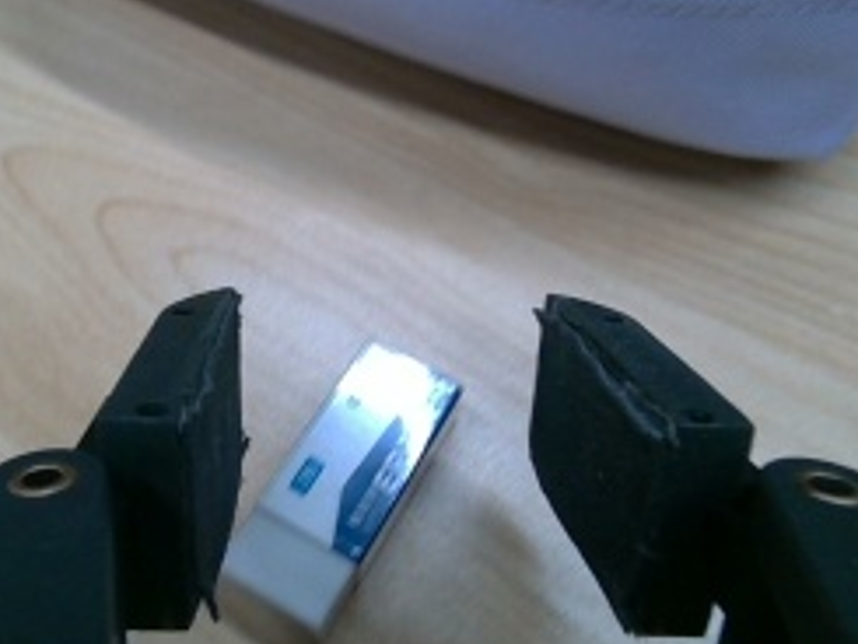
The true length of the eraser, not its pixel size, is 4 cm.
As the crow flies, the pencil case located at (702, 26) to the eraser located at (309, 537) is 10 cm.
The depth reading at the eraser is 11 cm.
